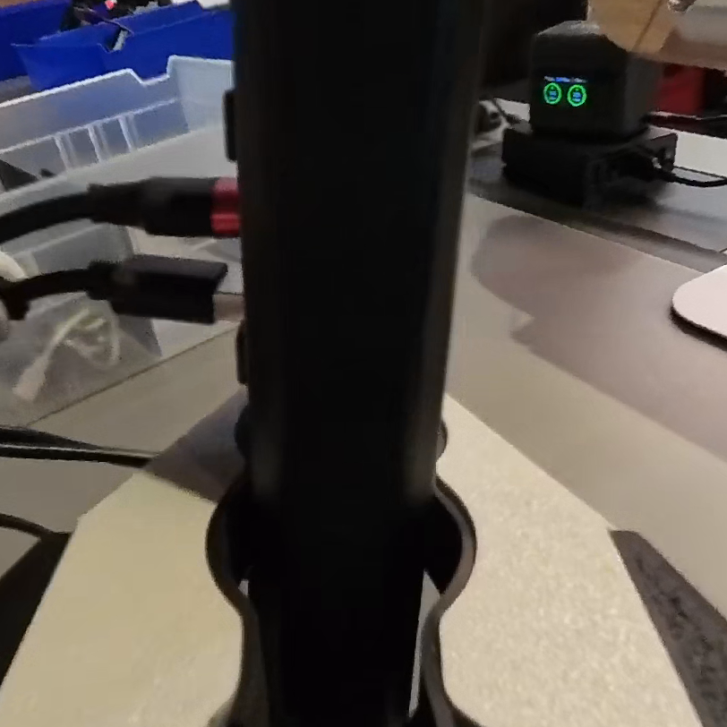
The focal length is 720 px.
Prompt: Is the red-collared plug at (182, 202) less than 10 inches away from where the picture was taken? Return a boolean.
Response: True

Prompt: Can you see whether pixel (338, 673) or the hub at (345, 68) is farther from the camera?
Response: Pixel (338, 673).

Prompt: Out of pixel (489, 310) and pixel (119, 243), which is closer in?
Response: Pixel (119, 243).

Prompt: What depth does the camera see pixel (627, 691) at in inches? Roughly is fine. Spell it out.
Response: Three inches.

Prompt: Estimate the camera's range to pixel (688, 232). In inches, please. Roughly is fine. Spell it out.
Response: Seventeen inches.

